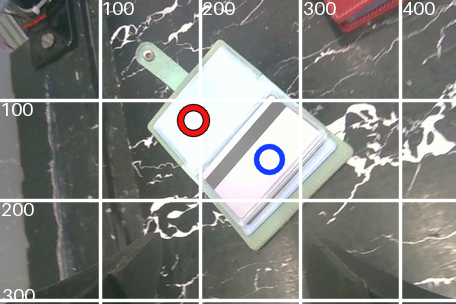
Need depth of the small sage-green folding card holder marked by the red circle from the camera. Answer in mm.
approximately 298mm
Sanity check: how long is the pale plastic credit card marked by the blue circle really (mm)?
approximately 86mm
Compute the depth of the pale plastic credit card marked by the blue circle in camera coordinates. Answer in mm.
approximately 261mm
